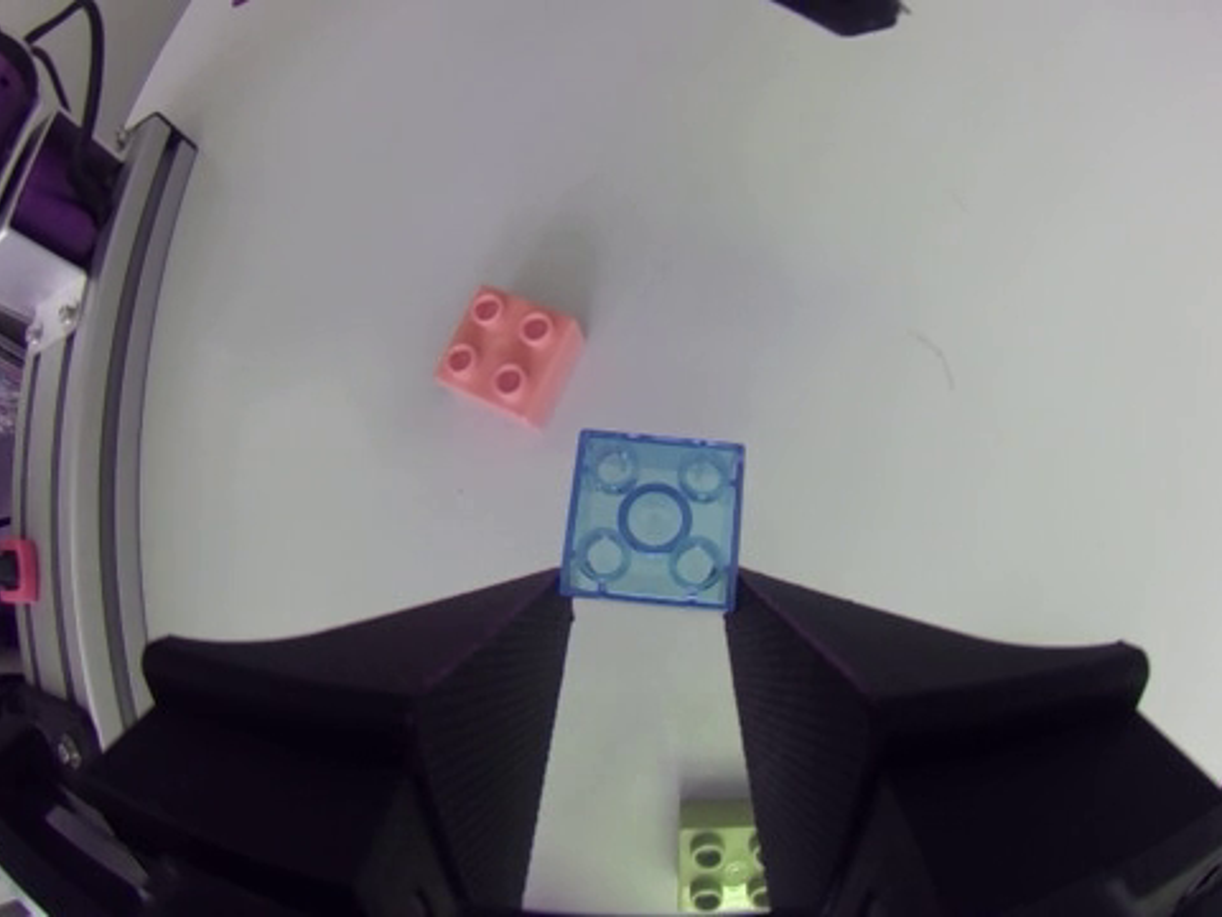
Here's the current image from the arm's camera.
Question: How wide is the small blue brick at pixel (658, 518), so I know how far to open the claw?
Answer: 3.0 cm

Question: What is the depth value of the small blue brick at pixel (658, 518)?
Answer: 10.1 cm

